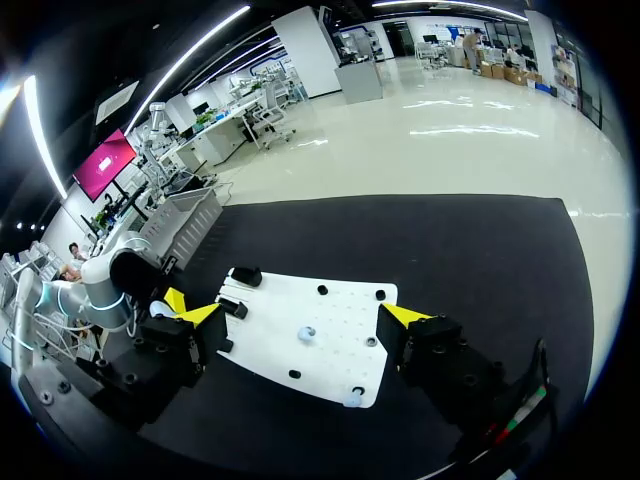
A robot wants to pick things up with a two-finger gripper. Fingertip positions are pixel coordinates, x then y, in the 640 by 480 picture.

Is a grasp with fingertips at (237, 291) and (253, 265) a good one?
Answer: Yes

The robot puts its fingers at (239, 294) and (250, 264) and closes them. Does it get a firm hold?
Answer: Yes

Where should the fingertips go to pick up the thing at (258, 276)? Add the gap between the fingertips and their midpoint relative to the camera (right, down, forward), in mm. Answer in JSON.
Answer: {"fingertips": [[249, 296], [258, 264]], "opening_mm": 61, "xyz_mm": [-90, 77, 339]}

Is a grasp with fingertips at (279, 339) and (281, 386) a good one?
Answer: No

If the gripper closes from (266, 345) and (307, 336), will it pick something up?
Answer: No

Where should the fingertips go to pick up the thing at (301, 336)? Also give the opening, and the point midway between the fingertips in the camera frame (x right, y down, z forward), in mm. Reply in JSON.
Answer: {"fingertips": [[296, 339], [323, 332]], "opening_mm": 36, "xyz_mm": [2, 128, 242]}

